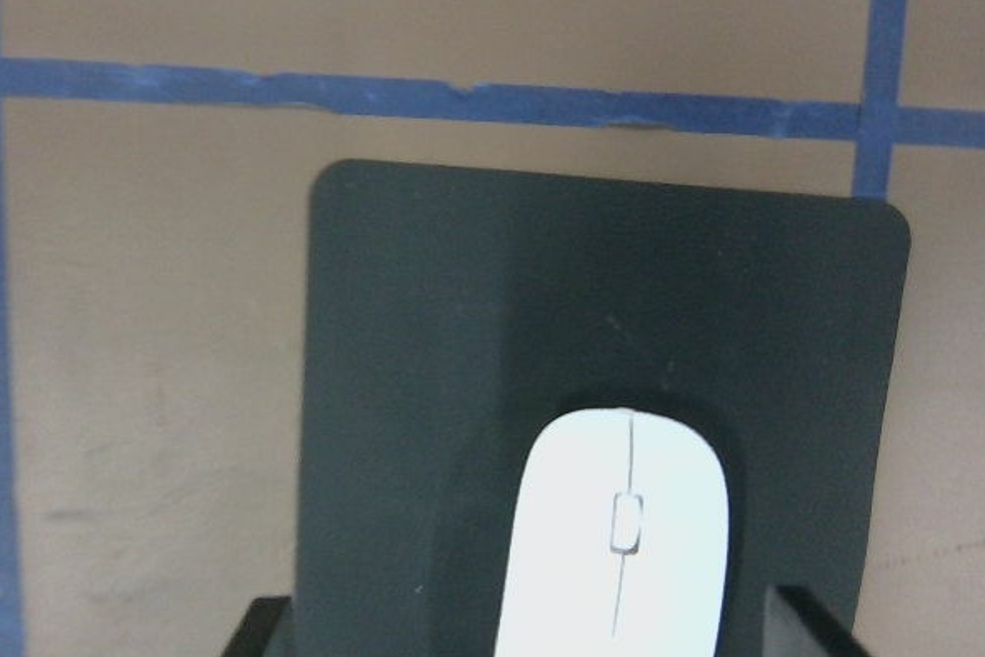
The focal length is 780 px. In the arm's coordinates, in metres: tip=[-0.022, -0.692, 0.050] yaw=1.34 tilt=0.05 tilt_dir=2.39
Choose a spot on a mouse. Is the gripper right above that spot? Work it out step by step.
Mouse: at (619, 541)
Spot straight below the gripper: (511, 545)
Offset right in the picture ≈ 0.028 m
Offset up in the picture ≈ 0.000 m
Picture right, in the arm's axes = (cos(yaw), sin(yaw)) = (cos(1.34), sin(1.34)) = (0.229, 0.973)
Picture up, in the arm's axes = (-sin(yaw), cos(yaw)) = (-0.973, 0.229)
Move = offset right * picture right + offset up * picture up = 0.028 * (0.229, 0.973) + 0.000 * (-0.973, 0.229) = (0.006, 0.027) m
Target = tip + move = (-0.022, -0.692) + (0.006, 0.027) = (-0.016, -0.665) m
Length of the move = sqrt(0.006^2 + 0.027^2) = 0.028 m
Lined up (within 0.02 m)? 0.028 >= 0.02, so no
